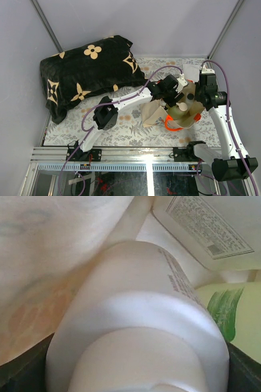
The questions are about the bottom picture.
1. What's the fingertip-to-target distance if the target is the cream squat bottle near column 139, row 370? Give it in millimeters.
approx 70 millimeters
